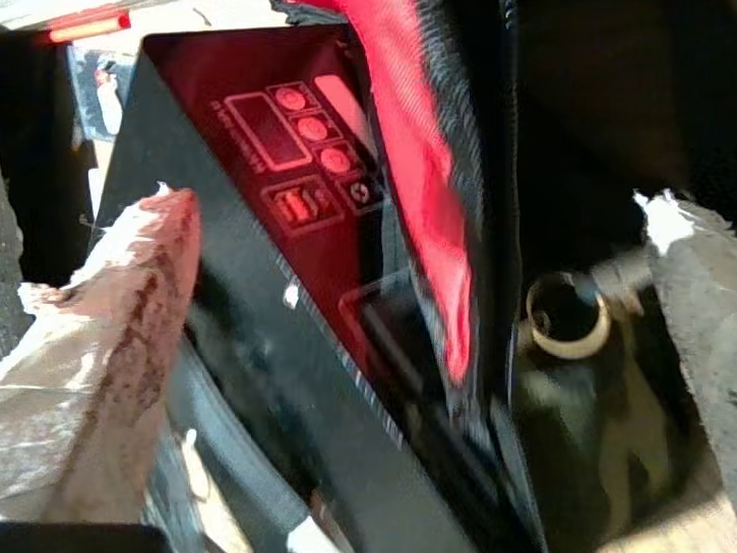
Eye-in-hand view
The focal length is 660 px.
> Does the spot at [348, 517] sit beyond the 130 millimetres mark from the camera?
Yes
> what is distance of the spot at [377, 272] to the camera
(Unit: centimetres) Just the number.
26.0
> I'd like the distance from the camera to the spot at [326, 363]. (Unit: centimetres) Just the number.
24.4
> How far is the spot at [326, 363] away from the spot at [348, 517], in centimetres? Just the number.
6.5
